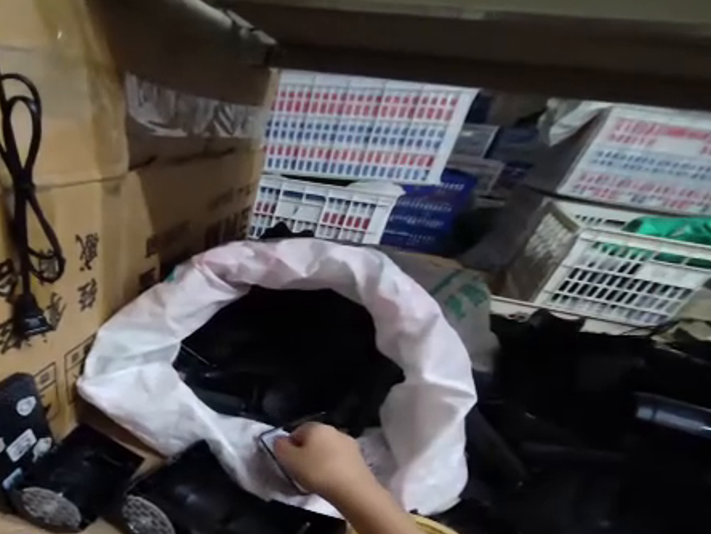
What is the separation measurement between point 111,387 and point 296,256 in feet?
0.774

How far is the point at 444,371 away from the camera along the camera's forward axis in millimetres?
459

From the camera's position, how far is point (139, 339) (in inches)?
17.64

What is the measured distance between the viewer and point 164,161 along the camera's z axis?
56.8 cm

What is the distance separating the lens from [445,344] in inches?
18.39

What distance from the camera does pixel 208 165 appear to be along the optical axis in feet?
2.381

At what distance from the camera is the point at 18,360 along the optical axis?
1.066 ft

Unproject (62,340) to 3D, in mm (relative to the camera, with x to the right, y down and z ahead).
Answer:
(-250, 79, 391)

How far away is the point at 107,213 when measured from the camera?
0.419 m

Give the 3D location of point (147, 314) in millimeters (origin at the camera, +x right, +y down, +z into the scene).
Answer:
(-192, 55, 453)

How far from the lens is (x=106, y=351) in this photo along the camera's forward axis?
0.440 metres

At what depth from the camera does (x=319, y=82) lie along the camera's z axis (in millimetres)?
1964

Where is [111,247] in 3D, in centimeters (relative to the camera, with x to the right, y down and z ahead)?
(-22.1, -3.0, 44.4)

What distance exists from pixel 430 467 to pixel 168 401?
25.1cm
